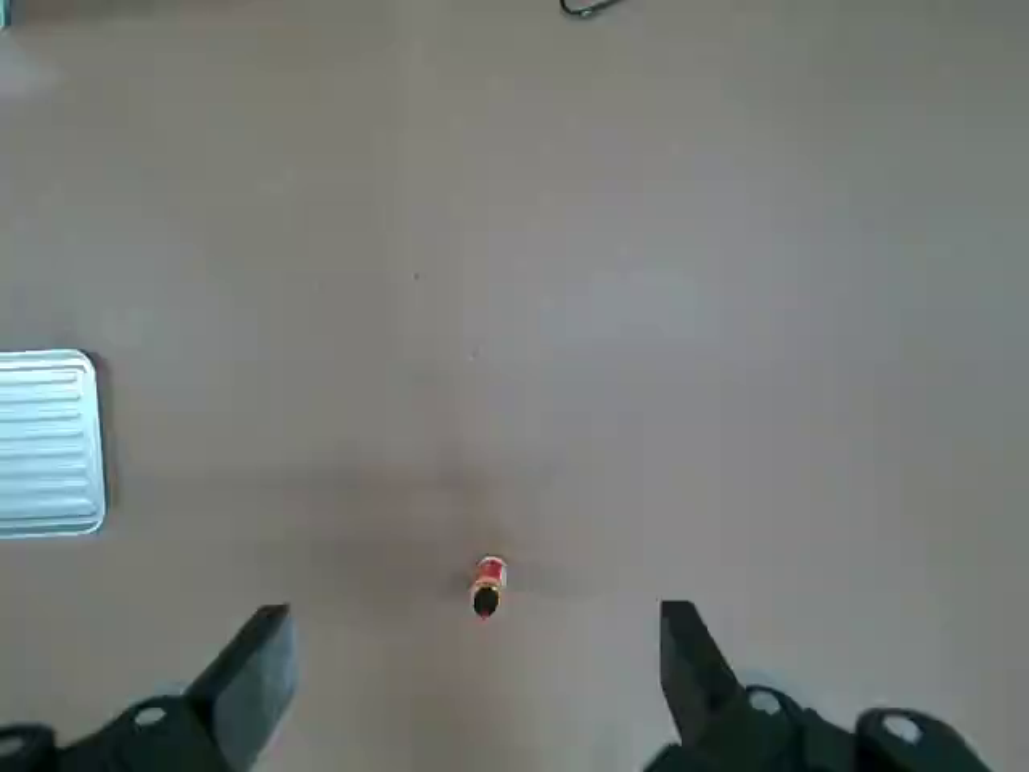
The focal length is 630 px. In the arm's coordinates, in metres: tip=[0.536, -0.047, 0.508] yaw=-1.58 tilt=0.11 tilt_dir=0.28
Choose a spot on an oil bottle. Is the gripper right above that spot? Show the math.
Oil bottle: pixel (487, 584)
Where the gripper would land: (525, 433)
Error right in the picture ≈ -0.036 m
Error up in the picture ≈ -0.135 m
Picture right, in the arm's axes = (cos(yaw), sin(yaw)) = (cos(-1.58), sin(-1.58)) = (-0.009, -1.000)
Picture up, in the arm's axes = (-sin(yaw), cos(yaw)) = (1.000, -0.009)
Move = error right × picture right + error up × picture up = -0.036 × (-0.009, -1.000) + (-0.135) × (1.000, -0.009) = (-0.135, 0.037) m
Target = tip + move = (0.536, -0.047) + (-0.135, 0.037) = (0.401, -0.010) m
Distance to move = √((-0.135)² + 0.037²) = 0.140 m
Lined up (within 0.02 m)? 0.140 ≥ 0.02, so no
